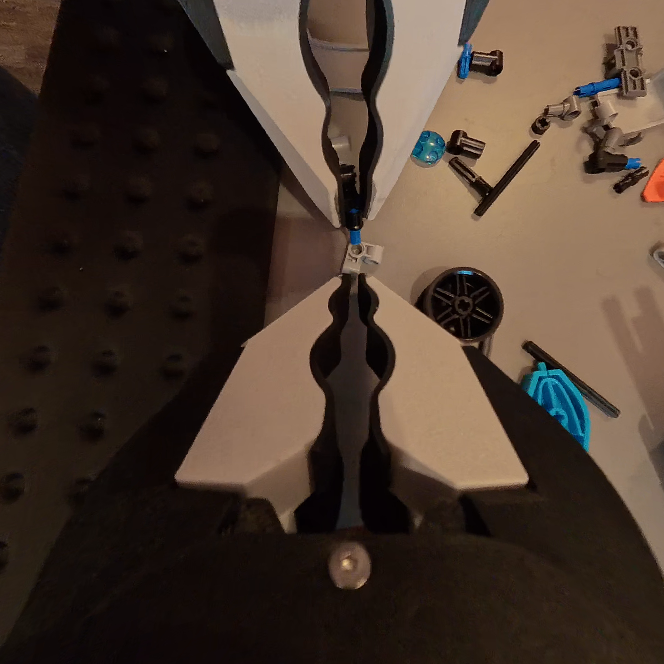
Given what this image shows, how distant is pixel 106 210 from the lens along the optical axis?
0.469ft

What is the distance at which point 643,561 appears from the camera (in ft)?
0.17

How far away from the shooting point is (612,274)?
6.23 inches

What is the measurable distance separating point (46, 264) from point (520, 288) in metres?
0.19

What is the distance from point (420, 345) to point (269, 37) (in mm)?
86

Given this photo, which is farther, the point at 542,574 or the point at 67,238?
the point at 67,238

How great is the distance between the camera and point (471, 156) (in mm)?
162

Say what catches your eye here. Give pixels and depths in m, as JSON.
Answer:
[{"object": "small light-grey connector block", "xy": [364, 256], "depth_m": 0.157}]

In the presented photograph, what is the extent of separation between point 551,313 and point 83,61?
0.22 m

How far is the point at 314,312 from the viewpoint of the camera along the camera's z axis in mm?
108

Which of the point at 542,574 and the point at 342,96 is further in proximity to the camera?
the point at 342,96

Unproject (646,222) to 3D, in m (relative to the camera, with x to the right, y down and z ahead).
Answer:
(0.150, -0.052, 0.160)

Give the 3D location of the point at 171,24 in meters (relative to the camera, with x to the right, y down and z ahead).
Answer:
(-0.066, -0.129, 0.151)

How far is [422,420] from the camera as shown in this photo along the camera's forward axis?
0.07 metres

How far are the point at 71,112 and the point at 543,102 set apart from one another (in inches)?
8.27

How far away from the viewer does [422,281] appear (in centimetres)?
15.9

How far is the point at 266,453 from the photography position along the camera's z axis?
0.07 meters
